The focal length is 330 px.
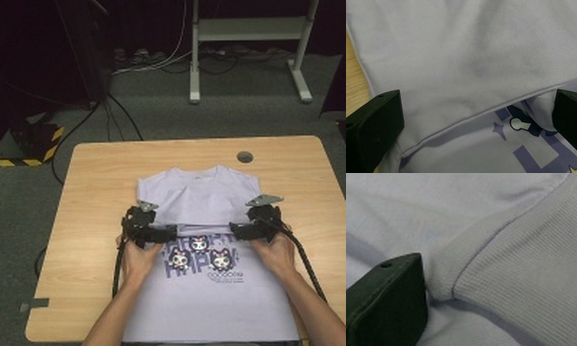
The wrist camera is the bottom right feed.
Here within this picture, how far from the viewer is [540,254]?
0.096m

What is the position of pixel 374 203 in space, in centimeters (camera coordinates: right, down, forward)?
(-2.8, -1.8, 11.5)

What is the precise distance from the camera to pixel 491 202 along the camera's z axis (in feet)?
0.362

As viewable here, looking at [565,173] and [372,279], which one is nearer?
[372,279]

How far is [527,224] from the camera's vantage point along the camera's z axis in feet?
0.327

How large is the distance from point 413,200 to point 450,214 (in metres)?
0.015

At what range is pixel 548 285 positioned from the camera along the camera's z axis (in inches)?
3.57

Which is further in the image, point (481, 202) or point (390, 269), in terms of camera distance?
point (481, 202)

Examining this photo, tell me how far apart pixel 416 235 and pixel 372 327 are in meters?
0.041

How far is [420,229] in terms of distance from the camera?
0.106 metres

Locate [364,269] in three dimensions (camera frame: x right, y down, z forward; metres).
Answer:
(-0.027, 0.003, 0.104)

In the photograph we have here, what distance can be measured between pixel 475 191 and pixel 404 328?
0.177 feet

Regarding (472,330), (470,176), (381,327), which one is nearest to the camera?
(381,327)

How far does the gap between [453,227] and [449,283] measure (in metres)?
0.019

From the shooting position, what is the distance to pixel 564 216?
0.330ft

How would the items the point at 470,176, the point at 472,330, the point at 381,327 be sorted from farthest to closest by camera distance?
the point at 470,176 → the point at 472,330 → the point at 381,327

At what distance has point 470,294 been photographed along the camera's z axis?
9.2cm

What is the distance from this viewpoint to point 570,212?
10.1 centimetres

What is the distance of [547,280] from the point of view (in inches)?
3.60

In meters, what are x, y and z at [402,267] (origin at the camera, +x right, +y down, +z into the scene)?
(-0.013, 0.002, 0.082)

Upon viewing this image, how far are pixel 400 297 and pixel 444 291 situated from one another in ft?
0.060

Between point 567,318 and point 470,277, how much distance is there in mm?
29

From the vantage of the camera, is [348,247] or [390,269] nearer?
[390,269]
